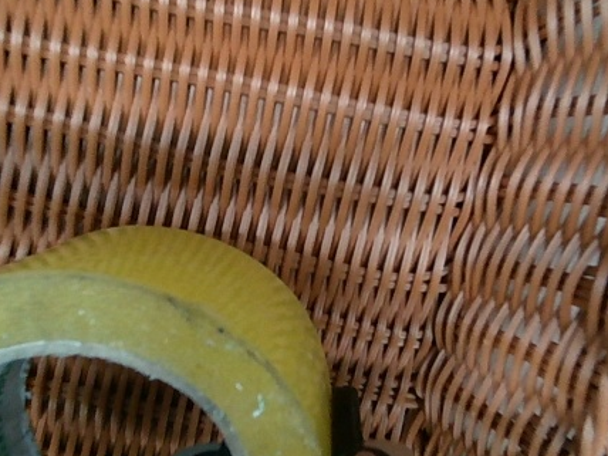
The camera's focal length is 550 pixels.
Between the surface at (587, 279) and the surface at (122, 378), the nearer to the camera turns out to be the surface at (587, 279).
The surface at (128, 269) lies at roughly 110 millimetres from the camera.
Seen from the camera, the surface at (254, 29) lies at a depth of 166 millimetres.
